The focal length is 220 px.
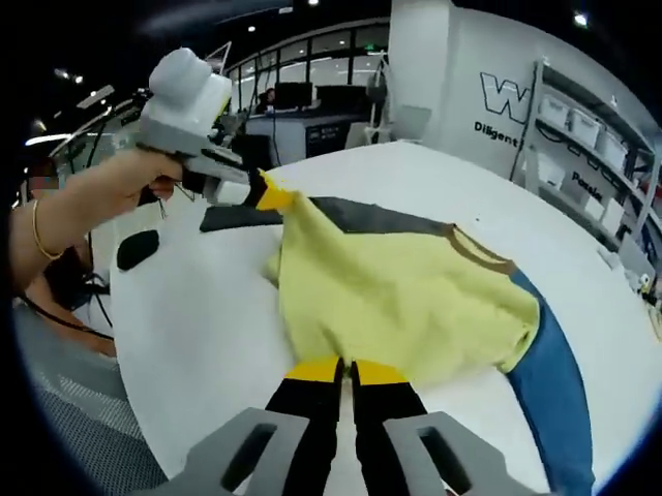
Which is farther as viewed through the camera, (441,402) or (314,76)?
(314,76)

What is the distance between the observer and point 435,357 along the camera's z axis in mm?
170

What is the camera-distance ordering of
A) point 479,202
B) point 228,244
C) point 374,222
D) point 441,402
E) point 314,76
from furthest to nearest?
point 314,76 > point 479,202 > point 374,222 > point 228,244 > point 441,402

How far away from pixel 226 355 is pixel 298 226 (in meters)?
0.157

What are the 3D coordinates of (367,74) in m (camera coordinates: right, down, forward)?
(0.366, -2.813, 2.444)

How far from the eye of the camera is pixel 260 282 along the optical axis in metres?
0.236

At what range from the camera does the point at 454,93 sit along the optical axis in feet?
5.454

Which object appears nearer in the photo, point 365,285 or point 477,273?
point 365,285

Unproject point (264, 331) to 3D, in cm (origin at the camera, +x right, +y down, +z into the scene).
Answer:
(-7.6, 6.9, 19.1)

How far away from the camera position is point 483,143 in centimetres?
179.6

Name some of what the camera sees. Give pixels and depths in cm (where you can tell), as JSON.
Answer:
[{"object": "dark sleeve", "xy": [362, 215], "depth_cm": 34.3}, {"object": "blue sleeve", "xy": [548, 388]}]

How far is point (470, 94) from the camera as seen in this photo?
1.566m

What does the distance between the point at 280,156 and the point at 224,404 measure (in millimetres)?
2346

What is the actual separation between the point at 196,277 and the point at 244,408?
17.7 centimetres

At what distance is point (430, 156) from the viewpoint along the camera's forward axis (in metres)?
0.739

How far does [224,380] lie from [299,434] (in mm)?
147

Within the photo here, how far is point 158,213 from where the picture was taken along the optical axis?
1.169ft

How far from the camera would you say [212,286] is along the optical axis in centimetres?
22.5
